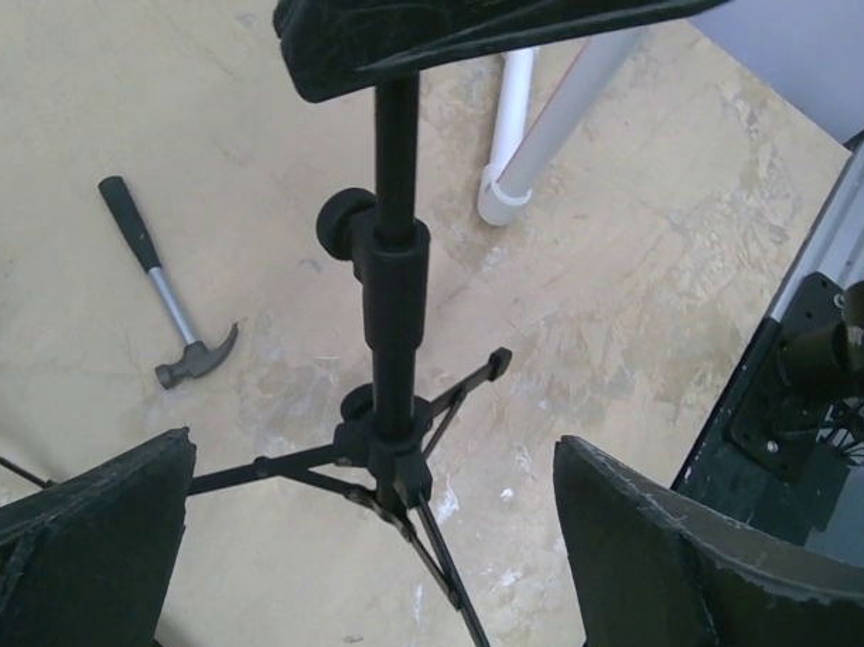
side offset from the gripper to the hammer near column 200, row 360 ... 13.5 centimetres left
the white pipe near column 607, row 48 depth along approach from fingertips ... 25.1 centimetres
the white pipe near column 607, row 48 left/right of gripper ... right
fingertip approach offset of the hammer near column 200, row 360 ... 19.1 centimetres
